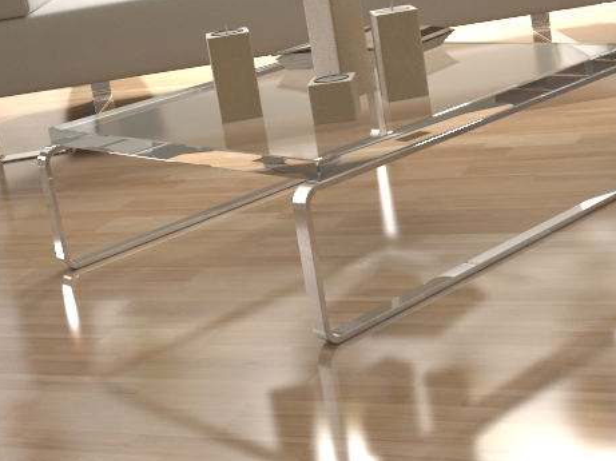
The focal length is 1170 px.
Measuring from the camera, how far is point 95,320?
182 cm

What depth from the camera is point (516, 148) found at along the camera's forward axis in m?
2.38

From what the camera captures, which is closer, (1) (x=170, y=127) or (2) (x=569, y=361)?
(2) (x=569, y=361)

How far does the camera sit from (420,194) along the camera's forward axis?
7.14 feet

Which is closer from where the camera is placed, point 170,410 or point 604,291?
point 170,410

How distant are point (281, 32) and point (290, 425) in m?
1.61

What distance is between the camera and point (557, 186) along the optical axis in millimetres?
2086

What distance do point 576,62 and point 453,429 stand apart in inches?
31.3

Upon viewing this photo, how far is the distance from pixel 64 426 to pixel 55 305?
0.47 metres

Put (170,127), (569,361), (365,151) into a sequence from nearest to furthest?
(569,361) → (365,151) → (170,127)

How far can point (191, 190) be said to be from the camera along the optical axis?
2.47 metres

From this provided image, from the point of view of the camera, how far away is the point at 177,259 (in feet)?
6.68

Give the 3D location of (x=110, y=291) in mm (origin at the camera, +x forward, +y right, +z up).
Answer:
(1931, -319, -97)

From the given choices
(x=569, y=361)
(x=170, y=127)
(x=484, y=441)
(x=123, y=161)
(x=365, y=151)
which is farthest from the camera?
(x=123, y=161)

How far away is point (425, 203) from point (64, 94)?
218cm

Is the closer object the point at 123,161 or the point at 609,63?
the point at 609,63

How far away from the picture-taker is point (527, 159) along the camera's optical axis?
2.29 meters

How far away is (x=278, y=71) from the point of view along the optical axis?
7.30 ft

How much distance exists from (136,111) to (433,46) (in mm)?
568

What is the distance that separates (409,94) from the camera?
178cm

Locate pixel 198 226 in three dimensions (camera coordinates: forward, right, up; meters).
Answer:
(2.21, -0.20, 0.01)

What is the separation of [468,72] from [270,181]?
0.65 meters

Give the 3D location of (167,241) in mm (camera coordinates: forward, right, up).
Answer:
(2149, -254, -17)
